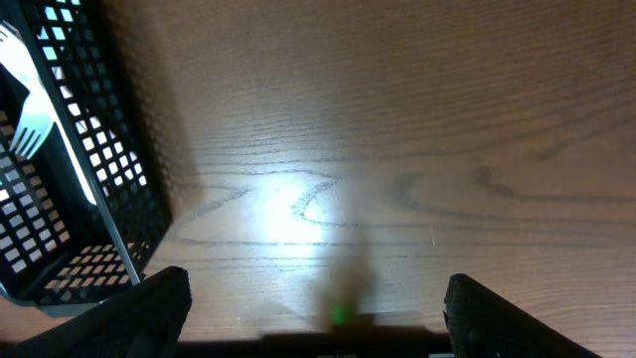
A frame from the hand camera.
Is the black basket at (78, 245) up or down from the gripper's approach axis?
down

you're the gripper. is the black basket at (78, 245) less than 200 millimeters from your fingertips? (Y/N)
N

